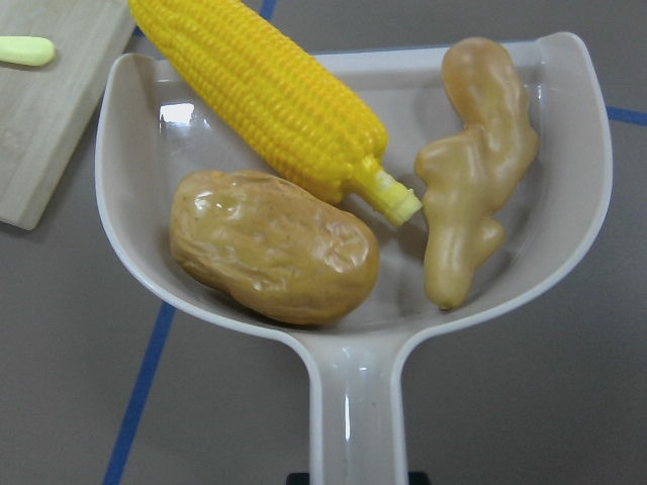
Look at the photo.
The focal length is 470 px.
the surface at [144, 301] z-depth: 30.2 cm
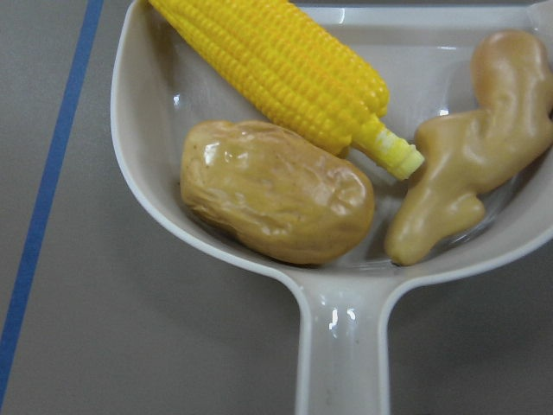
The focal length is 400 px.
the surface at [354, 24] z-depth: 23.6 cm
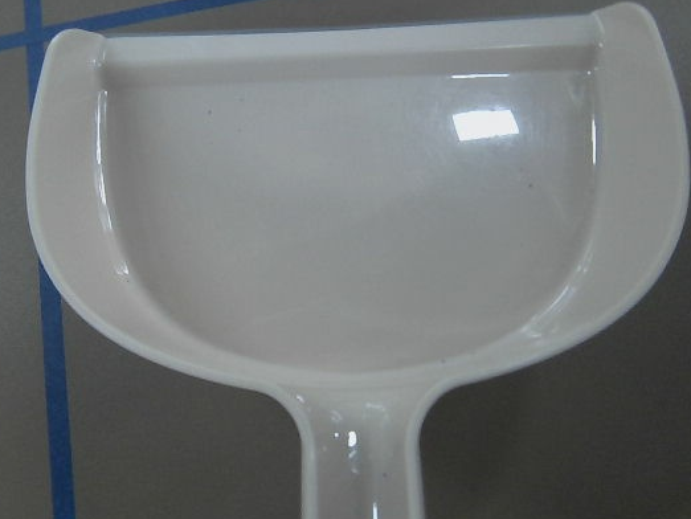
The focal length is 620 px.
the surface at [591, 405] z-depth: 27.9 cm
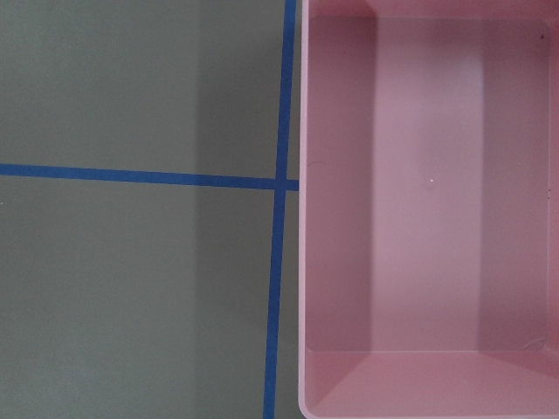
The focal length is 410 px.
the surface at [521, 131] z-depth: 36.3 cm
